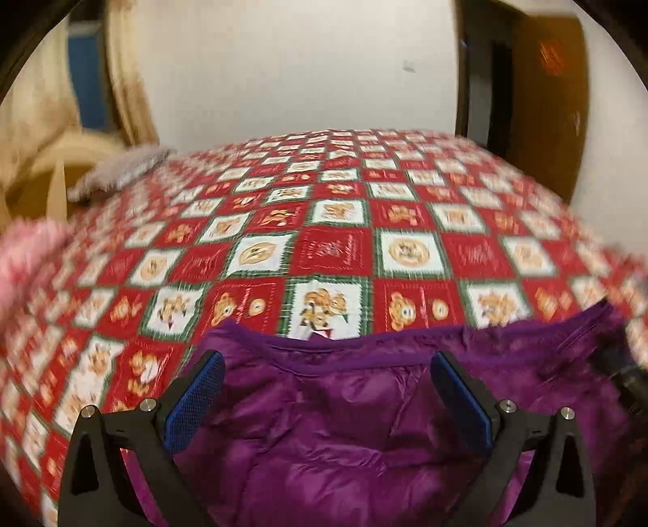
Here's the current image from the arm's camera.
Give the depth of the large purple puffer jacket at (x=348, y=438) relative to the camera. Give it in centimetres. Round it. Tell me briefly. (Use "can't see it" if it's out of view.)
13 centimetres or so.
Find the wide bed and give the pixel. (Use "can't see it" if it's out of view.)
(x=405, y=251)
